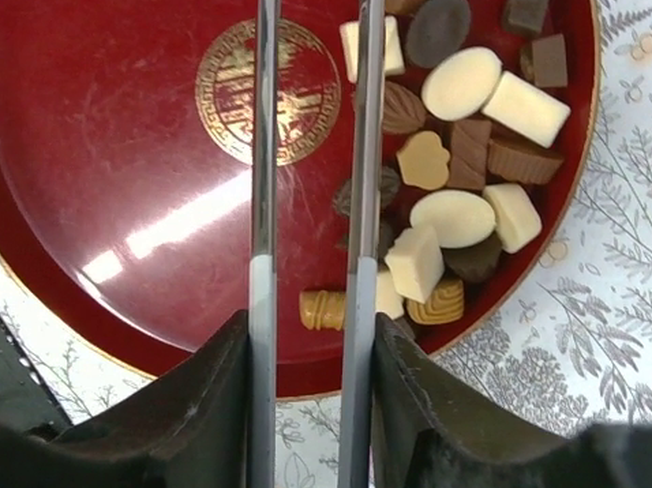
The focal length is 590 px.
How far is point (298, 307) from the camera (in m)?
0.311
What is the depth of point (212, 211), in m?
0.301
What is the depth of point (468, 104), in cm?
27.4
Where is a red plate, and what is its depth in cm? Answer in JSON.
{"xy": [98, 6], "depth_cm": 28.1}
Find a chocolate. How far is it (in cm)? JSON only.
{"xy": [439, 26], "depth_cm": 26.5}
